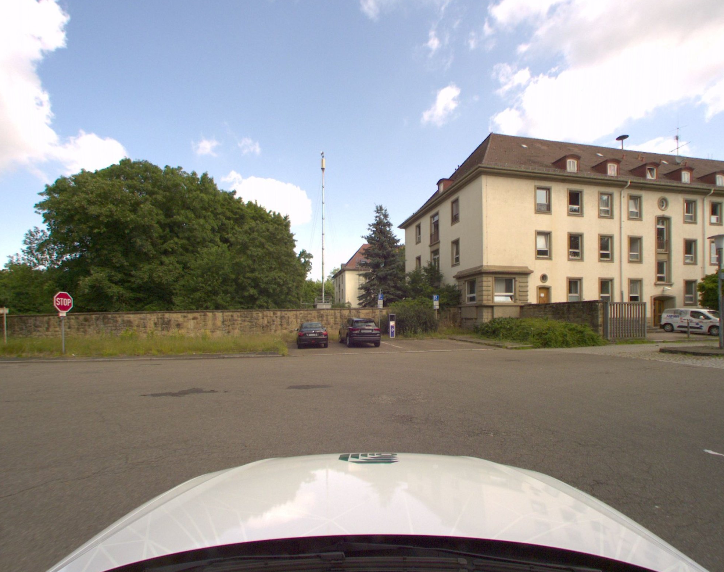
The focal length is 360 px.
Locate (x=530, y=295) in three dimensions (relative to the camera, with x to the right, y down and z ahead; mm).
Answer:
(12768, 737, 27078)

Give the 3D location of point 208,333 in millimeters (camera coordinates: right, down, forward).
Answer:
(-9310, 2939, 21555)

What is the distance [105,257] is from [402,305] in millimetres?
31002

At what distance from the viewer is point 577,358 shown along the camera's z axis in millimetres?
11607

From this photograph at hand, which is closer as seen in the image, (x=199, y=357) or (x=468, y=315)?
(x=199, y=357)

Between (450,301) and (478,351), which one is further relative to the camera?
(450,301)

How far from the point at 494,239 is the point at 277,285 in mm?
24071

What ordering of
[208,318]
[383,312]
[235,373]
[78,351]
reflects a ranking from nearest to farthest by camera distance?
1. [235,373]
2. [78,351]
3. [208,318]
4. [383,312]

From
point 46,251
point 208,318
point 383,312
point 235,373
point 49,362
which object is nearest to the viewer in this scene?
point 235,373

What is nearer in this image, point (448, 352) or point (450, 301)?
point (448, 352)

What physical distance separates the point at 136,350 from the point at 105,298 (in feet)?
79.1

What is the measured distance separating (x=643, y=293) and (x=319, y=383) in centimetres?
3258

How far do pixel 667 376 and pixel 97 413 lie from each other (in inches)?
469

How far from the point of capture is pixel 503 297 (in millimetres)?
27247

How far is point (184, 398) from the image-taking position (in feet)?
21.2

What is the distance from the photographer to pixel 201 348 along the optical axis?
16.8m

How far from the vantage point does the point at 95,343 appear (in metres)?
16.8

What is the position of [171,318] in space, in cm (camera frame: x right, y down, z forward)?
(-1299, 224, 2428)

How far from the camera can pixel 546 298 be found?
2758 centimetres

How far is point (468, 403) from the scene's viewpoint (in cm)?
597

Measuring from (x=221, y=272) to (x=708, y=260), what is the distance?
141ft

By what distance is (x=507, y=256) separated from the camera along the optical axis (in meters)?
26.9

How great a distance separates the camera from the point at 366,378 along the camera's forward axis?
8.26m
